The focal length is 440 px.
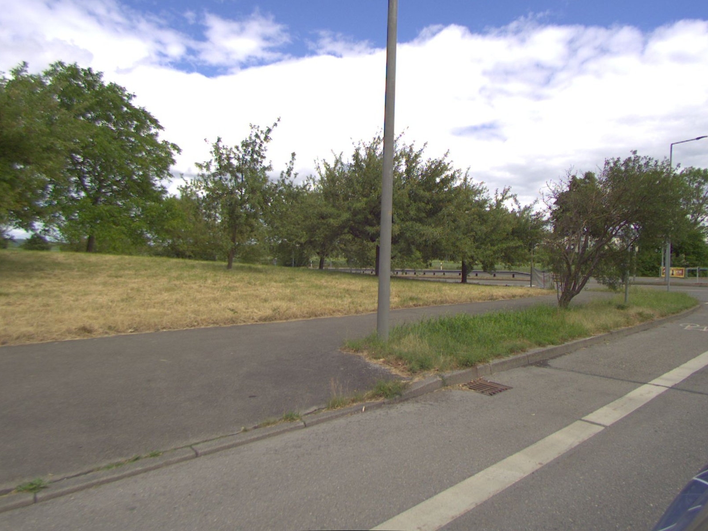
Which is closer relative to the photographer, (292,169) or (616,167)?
(616,167)

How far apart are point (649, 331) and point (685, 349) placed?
2.27m

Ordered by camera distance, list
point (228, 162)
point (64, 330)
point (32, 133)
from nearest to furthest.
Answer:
point (64, 330) → point (32, 133) → point (228, 162)

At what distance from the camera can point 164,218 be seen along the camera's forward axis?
22.1 m

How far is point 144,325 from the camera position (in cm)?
769

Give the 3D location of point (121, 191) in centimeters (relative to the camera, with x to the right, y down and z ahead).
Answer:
(-1167, -357, 2198)

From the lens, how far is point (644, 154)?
10074mm

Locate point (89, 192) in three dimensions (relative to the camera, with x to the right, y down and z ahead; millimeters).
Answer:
(-12888, -3437, 21372)

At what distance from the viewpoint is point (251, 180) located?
48.8 ft

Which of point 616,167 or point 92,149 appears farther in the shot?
point 92,149

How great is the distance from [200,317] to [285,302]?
243 cm

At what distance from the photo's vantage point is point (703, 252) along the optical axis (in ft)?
159

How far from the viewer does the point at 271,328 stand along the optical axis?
806 centimetres

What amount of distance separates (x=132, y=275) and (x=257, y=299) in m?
3.98

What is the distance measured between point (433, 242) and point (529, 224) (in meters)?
10.7

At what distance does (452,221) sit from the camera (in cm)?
2166

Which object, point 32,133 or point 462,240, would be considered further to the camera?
point 462,240

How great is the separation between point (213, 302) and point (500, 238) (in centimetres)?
1860

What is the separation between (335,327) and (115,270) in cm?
763

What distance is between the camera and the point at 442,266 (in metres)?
59.1

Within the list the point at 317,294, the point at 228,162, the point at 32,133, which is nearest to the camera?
the point at 32,133

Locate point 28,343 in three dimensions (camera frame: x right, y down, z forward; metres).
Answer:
(-4.71, 1.08, 6.36)

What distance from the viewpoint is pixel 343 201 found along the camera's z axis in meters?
17.6
